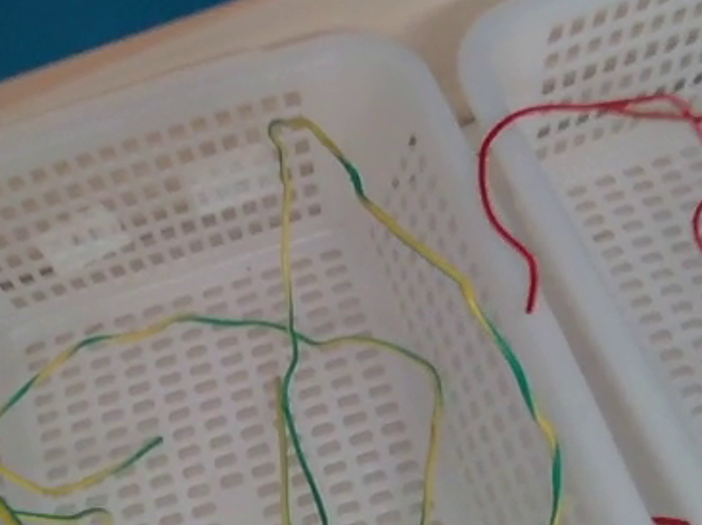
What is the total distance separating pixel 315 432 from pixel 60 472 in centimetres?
12.2

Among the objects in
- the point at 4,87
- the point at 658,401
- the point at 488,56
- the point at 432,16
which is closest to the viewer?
the point at 658,401

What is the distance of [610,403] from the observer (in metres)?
0.255

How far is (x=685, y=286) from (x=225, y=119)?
23.1 centimetres

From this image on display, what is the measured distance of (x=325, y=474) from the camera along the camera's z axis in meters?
0.337

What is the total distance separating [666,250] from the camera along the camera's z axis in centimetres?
38.2

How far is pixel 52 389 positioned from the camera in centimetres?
35.5

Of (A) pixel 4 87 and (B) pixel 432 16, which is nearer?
(A) pixel 4 87

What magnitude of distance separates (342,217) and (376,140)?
0.055 metres

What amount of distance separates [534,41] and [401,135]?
71 mm

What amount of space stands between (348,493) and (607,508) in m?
0.125

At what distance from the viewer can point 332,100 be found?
13.25 inches

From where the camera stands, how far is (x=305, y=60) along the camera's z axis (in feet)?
1.054

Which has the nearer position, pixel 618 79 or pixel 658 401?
pixel 658 401

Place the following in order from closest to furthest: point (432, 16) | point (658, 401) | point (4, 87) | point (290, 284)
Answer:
point (658, 401)
point (4, 87)
point (432, 16)
point (290, 284)

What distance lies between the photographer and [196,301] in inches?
14.75

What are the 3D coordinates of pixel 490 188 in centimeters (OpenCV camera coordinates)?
(5.1, -2.7, 29.0)

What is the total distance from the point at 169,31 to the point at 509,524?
0.780 ft

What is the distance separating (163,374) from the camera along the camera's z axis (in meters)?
0.359

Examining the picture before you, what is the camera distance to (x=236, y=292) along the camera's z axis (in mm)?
376

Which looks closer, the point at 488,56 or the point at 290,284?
the point at 488,56

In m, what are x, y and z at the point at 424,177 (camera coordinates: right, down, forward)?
(0.030, -0.035, 0.318)

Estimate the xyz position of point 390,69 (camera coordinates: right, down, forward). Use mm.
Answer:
(15, -79, 319)
